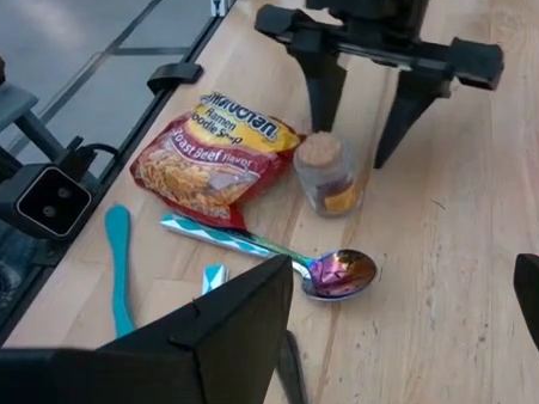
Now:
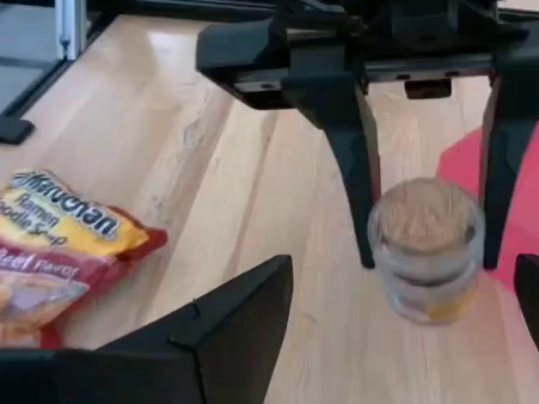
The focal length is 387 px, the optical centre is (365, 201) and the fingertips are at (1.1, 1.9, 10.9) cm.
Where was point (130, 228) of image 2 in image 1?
[286, 132]
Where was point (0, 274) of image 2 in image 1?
[201, 164]
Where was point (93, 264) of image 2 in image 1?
[262, 159]
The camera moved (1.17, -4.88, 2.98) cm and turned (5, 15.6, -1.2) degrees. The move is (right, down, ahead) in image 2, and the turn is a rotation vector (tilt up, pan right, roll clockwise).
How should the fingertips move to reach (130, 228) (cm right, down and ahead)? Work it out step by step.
Match in image 1: (286, 132)
Lens distortion: small
Without the rotation = (286, 132) rotated by (-5, -15.6, 1.2) degrees = (170, 159)
Disparity in y = 159 - 228 = -69 px
Pixels from centre = 159 - 201 = -42 px
Depth = (focal length × move down - pixels from centre × move ahead) / disparity = (387 × (-4.88) - (-42) × 2.98) / (-69) = (-1888.56 - (-125.16)) / (-69) = -1763.4 / (-69) = 25.6 cm
Right of the camera = (x - centre x) × depth / focal length = (130 - 365) × 25.6 / 387 = -15.5 cm
Down from the camera = (y - centre y) × depth / focal length = (228 - 201) × 25.6 / 387 = 1.8 cm
From the fingertips = (right, down, depth) - fingertips = (-15.5, 1.8, 25.6) - (1.1, 1.9, 10.9) = (-16.6, -0.1, 14.7) cm
Is that point where the fingertips would close? no
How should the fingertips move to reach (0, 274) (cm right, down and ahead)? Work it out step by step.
Match in image 1: (201, 164)
Lens distortion: small
Without the rotation = (201, 164) rotated by (-5, -15.6, 1.2) degrees = (59, 189)
Disparity in y = 189 - 274 = -85 px
Pixels from centre = 189 - 201 = -12 px
Depth = (focal length × move down - pixels from centre × move ahead) / disparity = (387 × (-4.88) - (-12) × 2.98) / (-85) = (-1888.56 - (-35.76)) / (-85) = -1852.8 / (-85) = 21.8 cm
Right of the camera ≈ -20.8 cm
Down from the camera ≈ 4.1 cm
From the fingertips = (right, down, depth) - fingertips = (-20.8, 4.1, 21.8) - (1.1, 1.9, 10.9) = (-21.9, 2.2, 10.9) cm
Is that point where the fingertips would close? no
